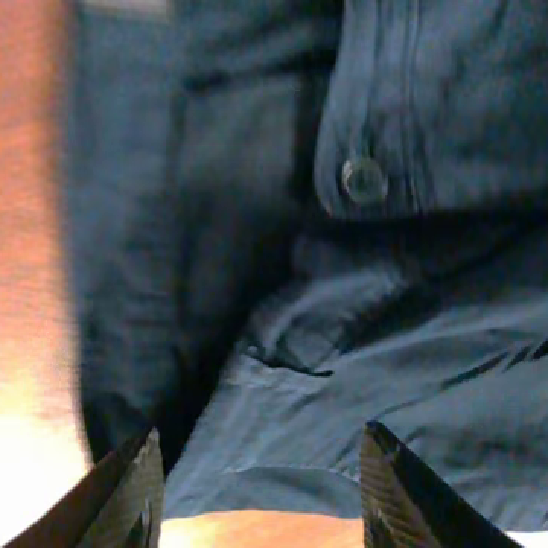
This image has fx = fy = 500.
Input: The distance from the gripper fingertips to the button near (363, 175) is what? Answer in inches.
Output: It measures 5.3 inches.
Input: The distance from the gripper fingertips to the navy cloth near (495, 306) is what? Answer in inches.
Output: It measures 6.1 inches.
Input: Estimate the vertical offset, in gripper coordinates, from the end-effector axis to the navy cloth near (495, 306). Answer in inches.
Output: Move the gripper 1.3 inches down.
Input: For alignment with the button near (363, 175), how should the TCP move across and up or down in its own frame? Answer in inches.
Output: It's 1.6 inches right and 0.8 inches up in the gripper's frame.
